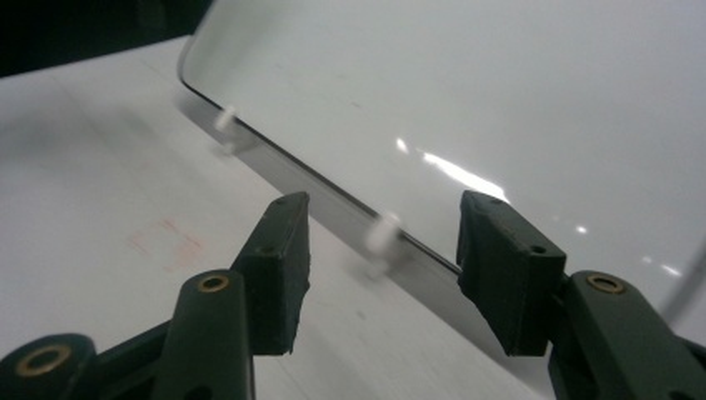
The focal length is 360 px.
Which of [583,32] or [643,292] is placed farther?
[583,32]

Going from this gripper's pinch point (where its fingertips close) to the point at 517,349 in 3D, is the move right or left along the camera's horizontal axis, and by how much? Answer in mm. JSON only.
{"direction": "right", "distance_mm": 26}

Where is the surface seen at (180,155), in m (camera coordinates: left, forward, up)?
(0.142, 0.298, 0.036)

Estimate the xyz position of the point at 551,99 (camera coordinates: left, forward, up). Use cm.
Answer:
(-9.2, 16.5, 4.6)

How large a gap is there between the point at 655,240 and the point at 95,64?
0.567 meters

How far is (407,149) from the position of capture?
7.74 inches

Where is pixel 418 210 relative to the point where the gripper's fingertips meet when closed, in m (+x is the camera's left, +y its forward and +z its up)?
(-0.025, 0.072, 0.001)

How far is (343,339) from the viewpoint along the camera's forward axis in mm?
176

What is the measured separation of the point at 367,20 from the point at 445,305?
183 millimetres

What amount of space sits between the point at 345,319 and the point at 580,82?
0.156 meters

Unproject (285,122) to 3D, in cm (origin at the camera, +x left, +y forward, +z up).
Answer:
(4.6, 25.0, 5.3)

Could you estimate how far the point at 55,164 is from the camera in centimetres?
29.4

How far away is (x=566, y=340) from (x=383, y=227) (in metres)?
0.118

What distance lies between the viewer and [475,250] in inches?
3.62

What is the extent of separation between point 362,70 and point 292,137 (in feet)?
0.206

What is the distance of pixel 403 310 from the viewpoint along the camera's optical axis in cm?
18.6

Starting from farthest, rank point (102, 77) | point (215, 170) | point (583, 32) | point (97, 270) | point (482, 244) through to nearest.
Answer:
1. point (102, 77)
2. point (215, 170)
3. point (97, 270)
4. point (583, 32)
5. point (482, 244)

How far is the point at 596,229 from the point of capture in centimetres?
14.4

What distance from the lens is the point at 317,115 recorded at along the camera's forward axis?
0.236 m

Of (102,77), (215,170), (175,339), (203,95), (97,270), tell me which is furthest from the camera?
(102,77)

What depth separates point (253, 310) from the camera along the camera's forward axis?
0.074m

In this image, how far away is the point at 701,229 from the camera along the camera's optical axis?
128 millimetres

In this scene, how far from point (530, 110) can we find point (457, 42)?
6.0cm

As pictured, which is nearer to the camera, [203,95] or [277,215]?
[277,215]

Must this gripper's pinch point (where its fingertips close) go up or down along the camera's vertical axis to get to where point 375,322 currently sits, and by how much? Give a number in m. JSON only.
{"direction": "down", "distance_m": 0.055}

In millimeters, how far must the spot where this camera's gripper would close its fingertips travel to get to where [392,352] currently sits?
88
